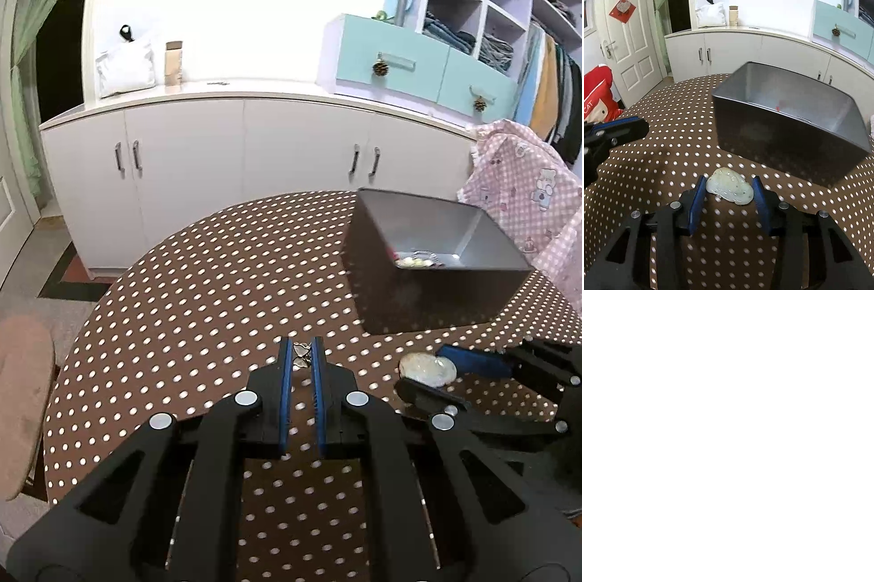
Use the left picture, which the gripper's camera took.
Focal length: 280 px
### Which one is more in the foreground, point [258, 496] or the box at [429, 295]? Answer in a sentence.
In the comparison between point [258, 496] and the box at [429, 295], the closer to the camera is point [258, 496].

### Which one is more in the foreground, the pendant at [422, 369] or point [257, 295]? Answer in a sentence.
In the comparison between the pendant at [422, 369] and point [257, 295], the closer to the camera is the pendant at [422, 369].

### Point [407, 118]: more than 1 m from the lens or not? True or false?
False.

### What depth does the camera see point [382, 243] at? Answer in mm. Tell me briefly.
The camera is separated from point [382, 243] by 160 mm.

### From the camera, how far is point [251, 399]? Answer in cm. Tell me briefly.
The distance from the camera to point [251, 399] is 7.9 cm.

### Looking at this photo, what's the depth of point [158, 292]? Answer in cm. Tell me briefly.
The camera sees point [158, 292] at a depth of 19.9 cm.

